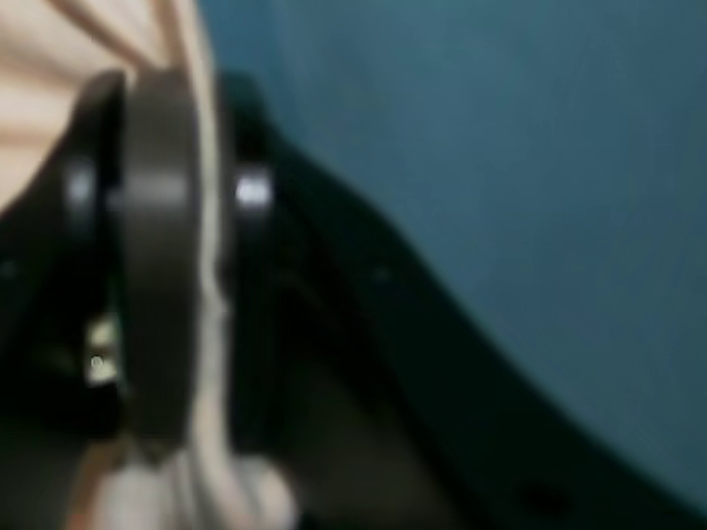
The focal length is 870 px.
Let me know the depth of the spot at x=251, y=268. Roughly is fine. 10 cm
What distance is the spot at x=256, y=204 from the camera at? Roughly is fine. 9 cm
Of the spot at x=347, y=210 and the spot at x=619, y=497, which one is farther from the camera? the spot at x=347, y=210
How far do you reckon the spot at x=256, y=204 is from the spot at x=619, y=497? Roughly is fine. 5 cm
